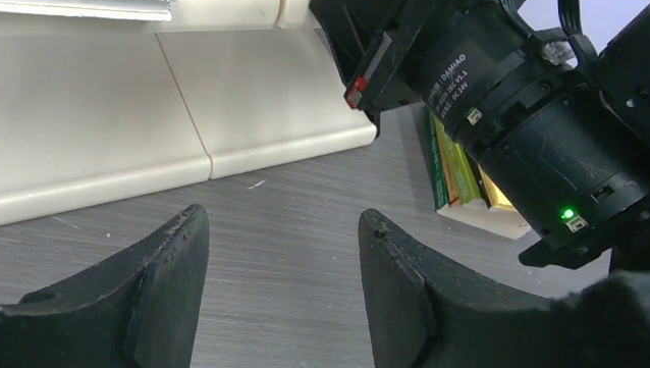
sensor-to-point (477, 126) distance: 195 millimetres
farther target (point (160, 173), point (634, 287)): Point (160, 173)
farther from lens, point (408, 18) or point (118, 55): Point (118, 55)
farther one between point (400, 57) and point (621, 213): Point (400, 57)
